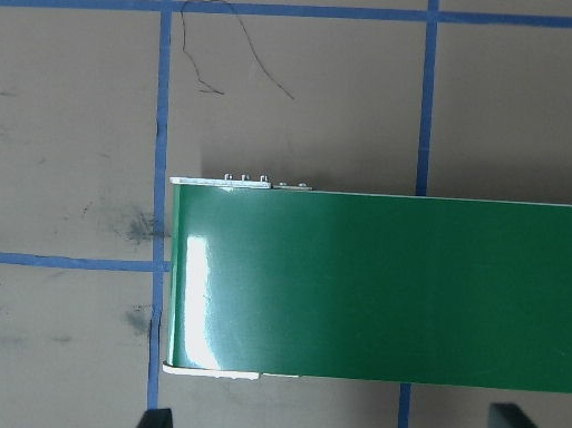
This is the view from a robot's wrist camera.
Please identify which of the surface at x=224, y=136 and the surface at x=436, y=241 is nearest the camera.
the surface at x=436, y=241

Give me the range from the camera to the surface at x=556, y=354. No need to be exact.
40 centimeters

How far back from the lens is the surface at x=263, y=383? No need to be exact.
49 centimeters

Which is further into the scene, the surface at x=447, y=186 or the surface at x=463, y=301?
the surface at x=447, y=186

